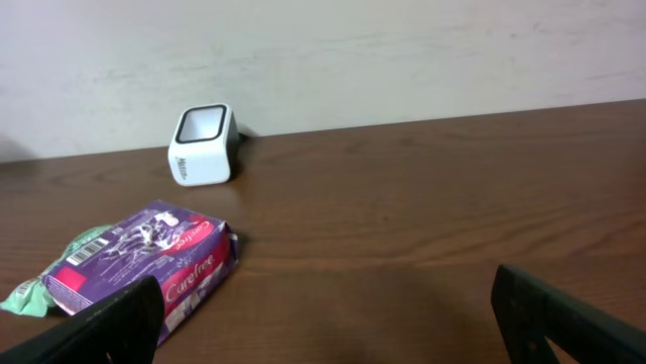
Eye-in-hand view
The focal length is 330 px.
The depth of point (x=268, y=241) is 37 cm.
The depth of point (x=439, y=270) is 30 cm.
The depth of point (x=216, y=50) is 54 cm.
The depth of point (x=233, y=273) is 33 cm.
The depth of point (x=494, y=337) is 24 cm.
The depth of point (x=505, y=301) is 9 cm.
